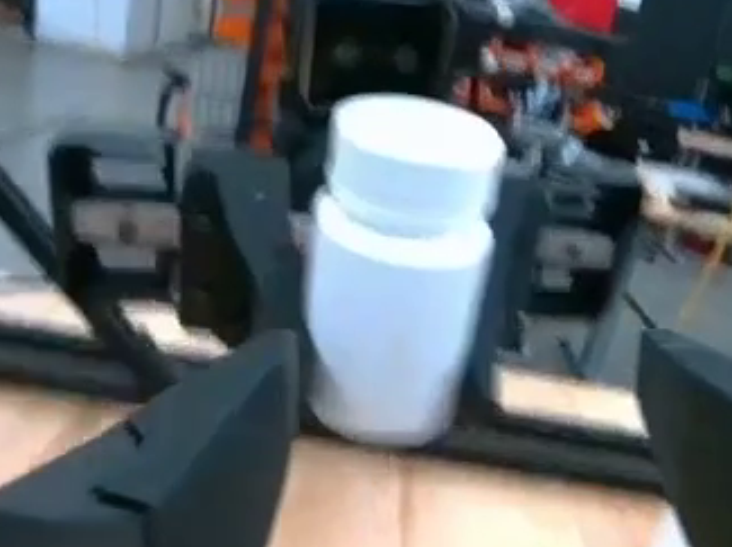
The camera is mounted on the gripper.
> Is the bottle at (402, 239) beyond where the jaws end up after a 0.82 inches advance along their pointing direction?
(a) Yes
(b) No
a
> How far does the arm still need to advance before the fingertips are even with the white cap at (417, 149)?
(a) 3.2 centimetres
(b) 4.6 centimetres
b
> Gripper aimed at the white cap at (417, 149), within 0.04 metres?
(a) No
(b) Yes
b
